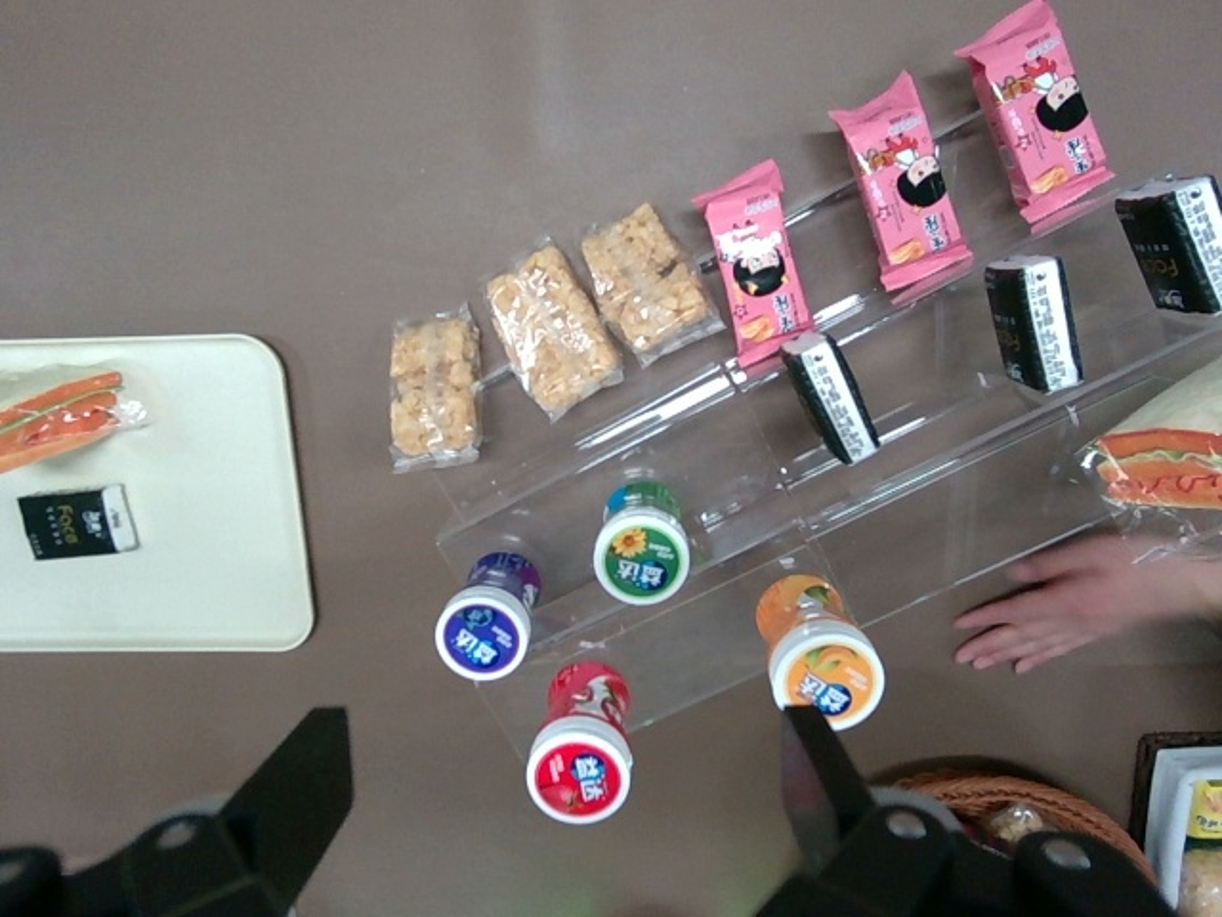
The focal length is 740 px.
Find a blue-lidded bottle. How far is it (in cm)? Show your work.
Pixel: (487, 619)
Edges: (453, 597), (530, 635)
Size in the image = sqrt((530 - 453)**2 + (635 - 597)**2) = 86 px
True size ~ 5.0 cm
Distance = focal length * true size / size in the image = 740 * 5.0 / 86 = 43.0 cm
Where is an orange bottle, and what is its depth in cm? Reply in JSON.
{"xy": [825, 661], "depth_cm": 36.4}
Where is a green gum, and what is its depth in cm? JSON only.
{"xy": [644, 545], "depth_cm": 42.3}
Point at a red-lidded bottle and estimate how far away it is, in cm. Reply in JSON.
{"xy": [577, 767], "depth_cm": 38.2}
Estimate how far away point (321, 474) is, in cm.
59.6
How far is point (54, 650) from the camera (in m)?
0.64
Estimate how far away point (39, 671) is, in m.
0.65
